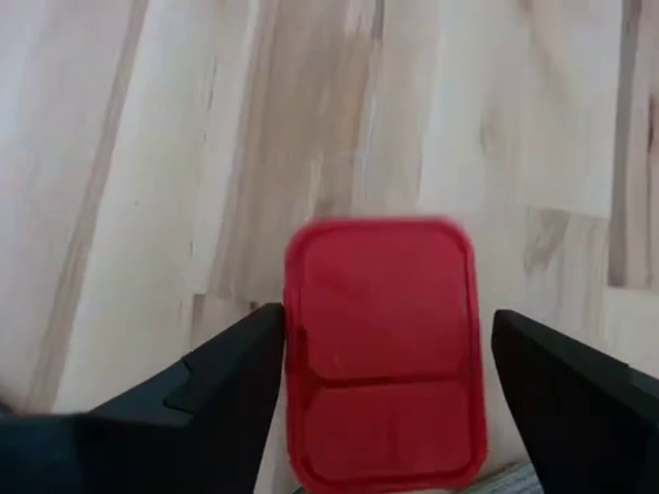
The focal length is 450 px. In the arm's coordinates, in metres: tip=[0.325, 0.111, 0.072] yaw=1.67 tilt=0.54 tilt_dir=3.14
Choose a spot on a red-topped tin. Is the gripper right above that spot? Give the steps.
Red-topped tin: at (385, 410)
Spot straight below the gripper: (392, 325)
Error right in the picture ≈ -0.002 m
Error up in the picture ≈ -0.019 m
Picture right, in the arm's axes = (cos(yaw), sin(yaw)) = (cos(1.67), sin(1.67)) = (-0.099, 0.995)
Picture up, in the arm's axes = (-sin(yaw), cos(yaw)) = (-0.995, -0.099)
Move = error right · picture right + error up · picture up = -0.002 · (-0.099, 0.995) + (-0.019) · (-0.995, -0.099) = (0.019, 0.000) m
New position = tip + move = (0.325, 0.111) + (0.019, 0.000) = (0.344, 0.111) m
Distance to move = √(0.019² + 0.000²) = 0.019 m
Lined up (within 0.02 m)? 0.019 < 0.02, so yes
